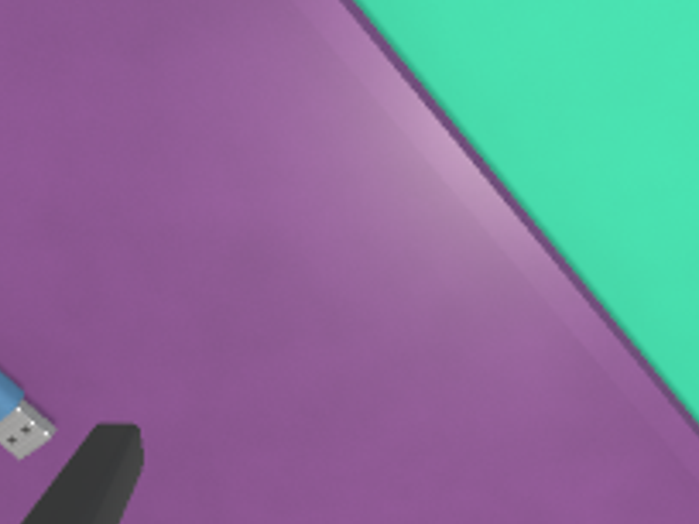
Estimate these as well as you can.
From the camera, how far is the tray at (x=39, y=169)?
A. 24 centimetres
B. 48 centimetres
A. 24 centimetres
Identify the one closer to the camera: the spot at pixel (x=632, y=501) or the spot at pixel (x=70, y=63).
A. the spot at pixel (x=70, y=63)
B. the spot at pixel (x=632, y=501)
A. the spot at pixel (x=70, y=63)
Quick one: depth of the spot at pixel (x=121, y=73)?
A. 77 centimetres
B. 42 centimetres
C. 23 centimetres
C. 23 centimetres
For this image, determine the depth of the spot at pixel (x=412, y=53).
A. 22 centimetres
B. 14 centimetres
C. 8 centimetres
A. 22 centimetres
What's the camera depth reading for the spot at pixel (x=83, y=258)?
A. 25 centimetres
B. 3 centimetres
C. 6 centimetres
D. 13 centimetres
A. 25 centimetres
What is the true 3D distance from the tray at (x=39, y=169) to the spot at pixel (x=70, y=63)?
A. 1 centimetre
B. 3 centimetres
B. 3 centimetres
